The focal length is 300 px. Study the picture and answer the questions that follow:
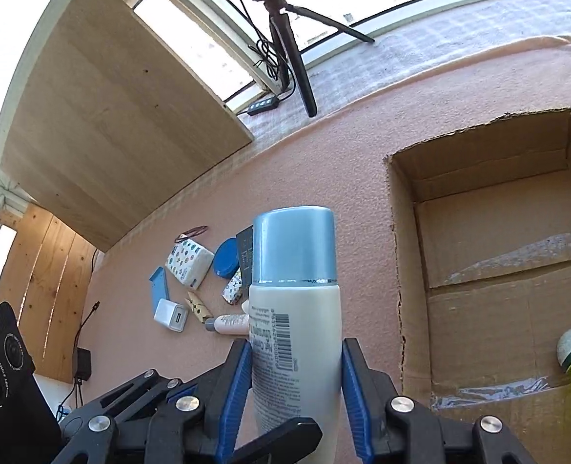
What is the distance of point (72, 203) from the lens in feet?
1.945

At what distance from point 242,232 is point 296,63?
9.65 inches

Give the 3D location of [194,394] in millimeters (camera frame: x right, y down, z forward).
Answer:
(-29, 50, 81)

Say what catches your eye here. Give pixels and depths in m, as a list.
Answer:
- wooden board (107, 116): 0.437 m
- open cardboard box (405, 272): 0.173 m
- light-blue cap (295, 247): 0.108 m

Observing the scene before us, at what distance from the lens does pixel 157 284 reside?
44.8cm

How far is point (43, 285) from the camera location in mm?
607

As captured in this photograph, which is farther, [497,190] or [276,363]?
[497,190]

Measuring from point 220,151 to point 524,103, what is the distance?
0.446 metres

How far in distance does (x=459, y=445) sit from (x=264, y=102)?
0.534 metres

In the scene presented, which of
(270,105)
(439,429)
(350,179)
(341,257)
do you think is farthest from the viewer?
(270,105)

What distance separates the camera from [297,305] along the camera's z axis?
0.103 metres

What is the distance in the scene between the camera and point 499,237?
0.606 ft

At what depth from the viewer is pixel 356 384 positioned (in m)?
0.083

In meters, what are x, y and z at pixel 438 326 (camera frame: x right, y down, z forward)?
(0.109, 0.065, 0.188)

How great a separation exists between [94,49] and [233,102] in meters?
0.300

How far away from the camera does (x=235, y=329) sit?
0.285m

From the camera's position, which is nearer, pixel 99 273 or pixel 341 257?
pixel 341 257

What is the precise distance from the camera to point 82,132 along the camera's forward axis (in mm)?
455
